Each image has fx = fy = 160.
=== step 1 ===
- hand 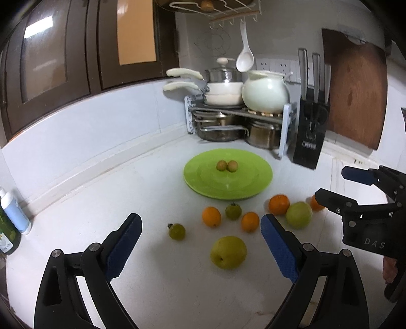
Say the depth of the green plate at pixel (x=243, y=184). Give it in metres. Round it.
0.34

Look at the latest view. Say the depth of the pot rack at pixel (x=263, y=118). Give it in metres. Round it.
0.40

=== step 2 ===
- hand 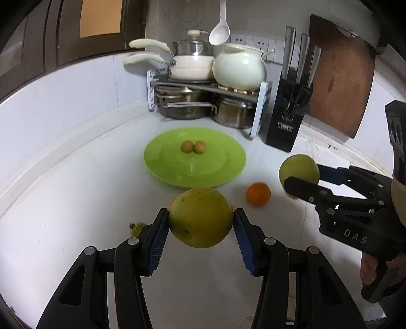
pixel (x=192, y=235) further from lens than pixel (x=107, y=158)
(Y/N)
N

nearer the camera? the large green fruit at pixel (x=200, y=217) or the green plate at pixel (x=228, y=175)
large green fruit

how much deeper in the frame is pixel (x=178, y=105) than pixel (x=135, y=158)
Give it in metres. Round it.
0.08

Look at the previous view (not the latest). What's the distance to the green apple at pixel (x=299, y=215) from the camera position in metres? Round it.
0.21

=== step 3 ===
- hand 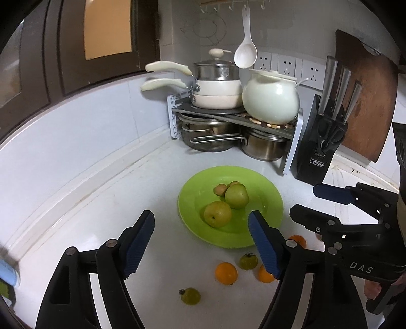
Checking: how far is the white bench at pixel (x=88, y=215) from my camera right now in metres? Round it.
0.29

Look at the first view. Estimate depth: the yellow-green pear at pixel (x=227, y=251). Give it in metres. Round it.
0.17

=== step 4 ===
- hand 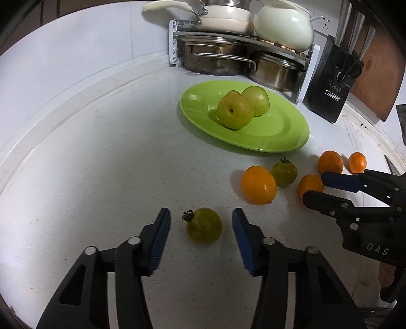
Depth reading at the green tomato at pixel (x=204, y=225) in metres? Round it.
0.11

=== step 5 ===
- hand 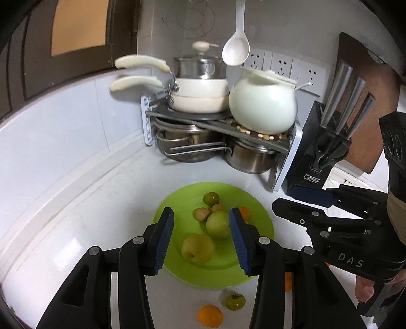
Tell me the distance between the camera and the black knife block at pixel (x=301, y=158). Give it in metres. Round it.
0.29

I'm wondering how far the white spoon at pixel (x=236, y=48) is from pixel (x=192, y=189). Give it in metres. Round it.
0.35

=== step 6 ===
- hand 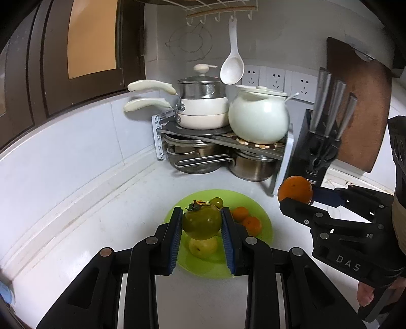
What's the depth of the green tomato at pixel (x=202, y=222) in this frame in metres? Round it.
0.10

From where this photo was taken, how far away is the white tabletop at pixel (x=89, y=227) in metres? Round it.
0.29

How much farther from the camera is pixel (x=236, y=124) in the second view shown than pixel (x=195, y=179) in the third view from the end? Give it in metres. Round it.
0.30

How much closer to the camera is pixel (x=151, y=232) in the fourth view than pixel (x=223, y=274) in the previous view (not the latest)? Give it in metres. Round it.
0.11

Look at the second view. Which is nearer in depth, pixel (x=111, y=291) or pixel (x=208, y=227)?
pixel (x=208, y=227)

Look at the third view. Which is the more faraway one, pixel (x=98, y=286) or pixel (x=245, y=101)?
pixel (x=245, y=101)

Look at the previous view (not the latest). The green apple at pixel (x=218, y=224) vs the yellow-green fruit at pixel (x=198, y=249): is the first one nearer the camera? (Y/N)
N

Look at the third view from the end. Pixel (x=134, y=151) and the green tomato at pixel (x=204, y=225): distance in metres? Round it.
0.13

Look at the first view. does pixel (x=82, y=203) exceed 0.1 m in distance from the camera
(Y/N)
Y

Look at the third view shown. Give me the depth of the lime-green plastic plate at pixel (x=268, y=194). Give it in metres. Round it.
0.32

